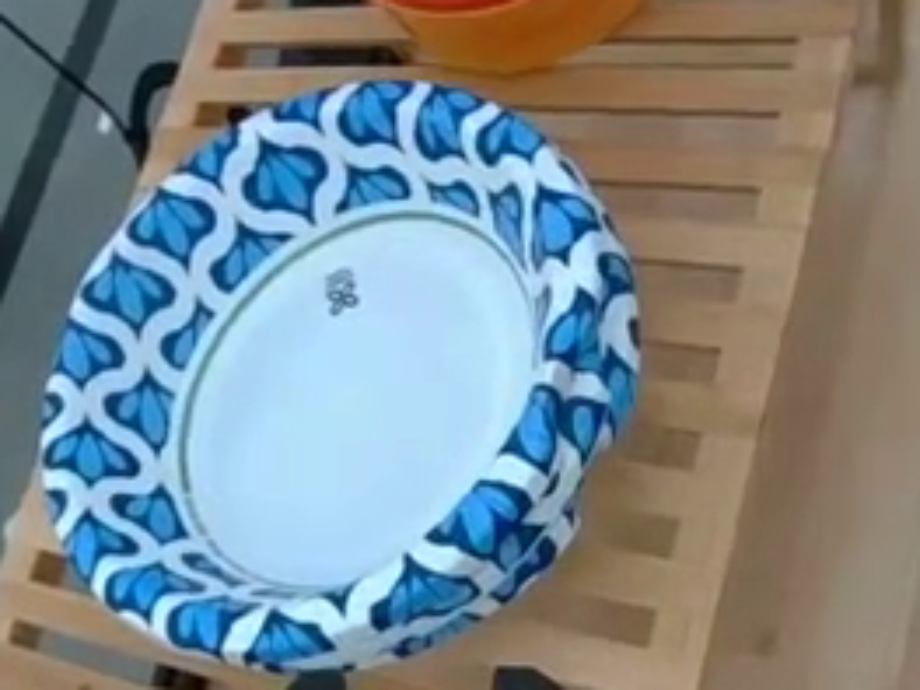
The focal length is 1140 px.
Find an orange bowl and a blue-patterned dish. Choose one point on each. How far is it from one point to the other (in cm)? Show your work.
Orange bowl: at (512, 36), depth ≈ 36.6 cm
Blue-patterned dish: at (341, 397), depth ≈ 38.5 cm
Difference in the image plane ≈ 12.8 cm
Depth difference = 38.5 − 36.6 = 1.9 cm
Distance = √(difference in the image plane² + depth difference²) = √(12.8² + 1.9²) = 12.9 cm
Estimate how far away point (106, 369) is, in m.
0.386
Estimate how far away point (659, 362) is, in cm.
34.1
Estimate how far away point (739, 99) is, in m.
0.354
